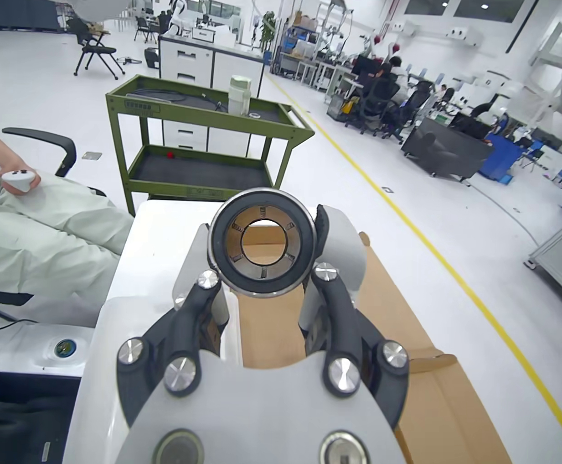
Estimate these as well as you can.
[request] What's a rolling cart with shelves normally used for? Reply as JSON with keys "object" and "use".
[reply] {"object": "rolling cart", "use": "holding tools, parts or supplies and moving them around a workspace"}
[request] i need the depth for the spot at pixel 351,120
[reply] Roughly 156.1 in.
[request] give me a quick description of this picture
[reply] A robot gripper holds a dark ring-shaped part with a bronze-coloured inside above a white surface and some cardboard, with a green cart, a seated person and a busy lab or workshop behind.
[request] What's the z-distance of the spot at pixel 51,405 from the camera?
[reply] It's roughly 18.6 in from the lens.
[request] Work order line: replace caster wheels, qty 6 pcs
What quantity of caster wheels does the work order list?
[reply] The work order lists 6 pcs.
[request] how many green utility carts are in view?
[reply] There is one green utility cart.
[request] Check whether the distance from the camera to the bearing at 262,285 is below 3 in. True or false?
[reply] false
